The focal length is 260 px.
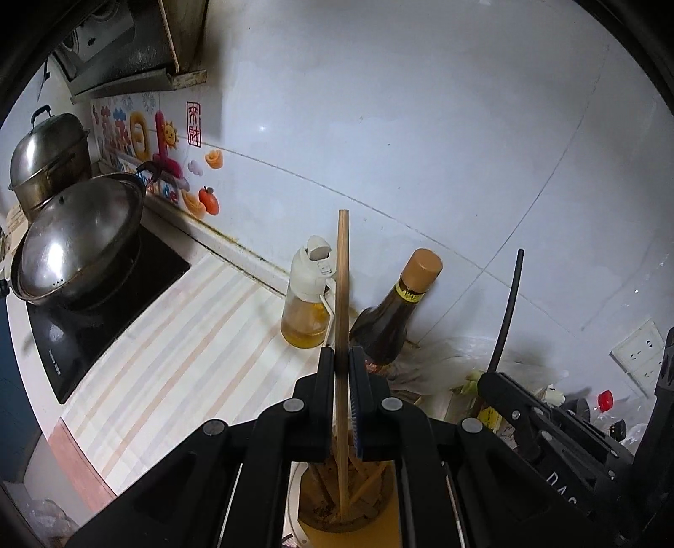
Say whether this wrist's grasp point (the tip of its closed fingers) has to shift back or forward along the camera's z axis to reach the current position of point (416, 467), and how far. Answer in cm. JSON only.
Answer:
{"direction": "back", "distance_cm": 8.2}

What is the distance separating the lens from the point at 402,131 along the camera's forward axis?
0.209m

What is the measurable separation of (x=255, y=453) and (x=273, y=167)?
0.329m

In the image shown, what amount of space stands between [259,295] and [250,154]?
246mm

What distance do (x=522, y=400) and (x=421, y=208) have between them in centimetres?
20.8

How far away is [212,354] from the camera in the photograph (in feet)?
1.188

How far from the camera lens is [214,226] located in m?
0.458

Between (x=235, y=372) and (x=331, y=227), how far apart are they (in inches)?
10.12

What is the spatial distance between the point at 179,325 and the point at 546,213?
53.1 cm

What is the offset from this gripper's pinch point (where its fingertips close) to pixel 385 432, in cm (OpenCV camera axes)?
(1.4, 1.0, -6.1)

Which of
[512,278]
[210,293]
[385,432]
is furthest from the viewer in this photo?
[210,293]

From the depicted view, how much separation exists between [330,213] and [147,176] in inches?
15.86

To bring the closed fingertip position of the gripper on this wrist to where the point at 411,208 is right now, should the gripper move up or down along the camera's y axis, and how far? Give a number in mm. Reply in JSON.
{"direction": "up", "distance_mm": 118}

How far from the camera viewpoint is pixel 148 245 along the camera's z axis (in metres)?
0.454

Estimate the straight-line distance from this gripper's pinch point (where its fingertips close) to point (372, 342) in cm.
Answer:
20.0

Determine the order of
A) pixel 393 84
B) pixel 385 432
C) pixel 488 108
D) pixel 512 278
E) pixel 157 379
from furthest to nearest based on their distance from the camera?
pixel 157 379 → pixel 512 278 → pixel 393 84 → pixel 488 108 → pixel 385 432

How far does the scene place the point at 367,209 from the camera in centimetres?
28.7

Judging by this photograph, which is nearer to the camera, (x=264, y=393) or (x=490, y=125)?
(x=490, y=125)

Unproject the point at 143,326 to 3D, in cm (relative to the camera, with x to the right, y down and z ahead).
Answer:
(-34.4, 6.9, 35.2)

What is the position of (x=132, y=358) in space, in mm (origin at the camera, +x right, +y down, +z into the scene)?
(-343, 119, 313)

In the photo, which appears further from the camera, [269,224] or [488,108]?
[269,224]

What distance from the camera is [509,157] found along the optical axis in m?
0.174

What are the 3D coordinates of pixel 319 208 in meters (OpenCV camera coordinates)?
(-0.026, -0.100, 0.319)

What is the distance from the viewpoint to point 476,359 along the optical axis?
311mm

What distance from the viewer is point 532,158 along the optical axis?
161mm

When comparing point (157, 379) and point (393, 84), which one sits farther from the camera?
point (157, 379)

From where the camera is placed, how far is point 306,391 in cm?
8.5
